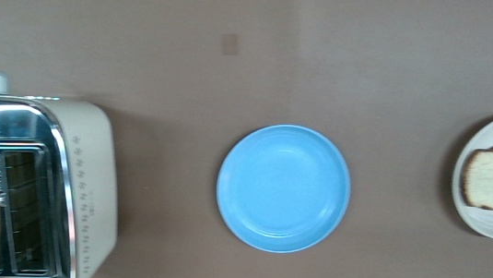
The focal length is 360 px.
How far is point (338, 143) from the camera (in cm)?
54.7
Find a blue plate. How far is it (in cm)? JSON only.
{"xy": [283, 182], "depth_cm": 55.3}
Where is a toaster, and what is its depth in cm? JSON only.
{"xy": [45, 149], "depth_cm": 37.0}
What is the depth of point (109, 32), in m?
0.518
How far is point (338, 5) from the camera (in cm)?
50.7
